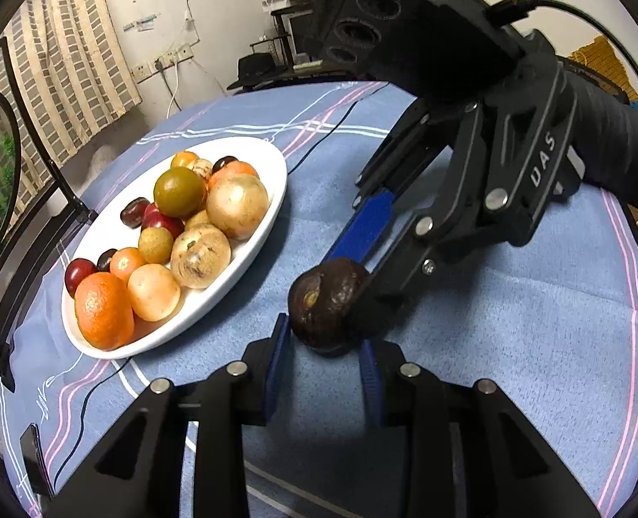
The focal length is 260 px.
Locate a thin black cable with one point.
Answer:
(323, 138)

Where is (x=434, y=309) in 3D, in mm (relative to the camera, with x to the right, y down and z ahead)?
(61, 27, 127)

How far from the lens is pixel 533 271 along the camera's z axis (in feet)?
0.399

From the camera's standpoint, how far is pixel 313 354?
0.419ft

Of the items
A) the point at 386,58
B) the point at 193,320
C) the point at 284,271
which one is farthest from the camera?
the point at 284,271

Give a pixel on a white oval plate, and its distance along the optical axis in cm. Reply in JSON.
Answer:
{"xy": [111, 226], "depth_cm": 23.1}

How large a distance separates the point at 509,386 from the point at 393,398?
7.4cm

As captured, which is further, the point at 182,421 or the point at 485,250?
the point at 485,250

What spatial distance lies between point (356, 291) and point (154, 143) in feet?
1.741

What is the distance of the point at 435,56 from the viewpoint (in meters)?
0.079

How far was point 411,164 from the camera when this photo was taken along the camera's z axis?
132 mm

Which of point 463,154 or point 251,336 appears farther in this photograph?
point 251,336

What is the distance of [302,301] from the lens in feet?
0.377

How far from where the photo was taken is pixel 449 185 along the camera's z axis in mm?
76

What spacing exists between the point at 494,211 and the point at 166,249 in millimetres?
175

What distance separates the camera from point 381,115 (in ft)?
0.918

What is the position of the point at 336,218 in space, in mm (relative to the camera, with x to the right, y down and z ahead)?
(13, -29, 183)

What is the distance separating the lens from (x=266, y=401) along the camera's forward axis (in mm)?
70

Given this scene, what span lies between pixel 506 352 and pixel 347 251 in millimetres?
102
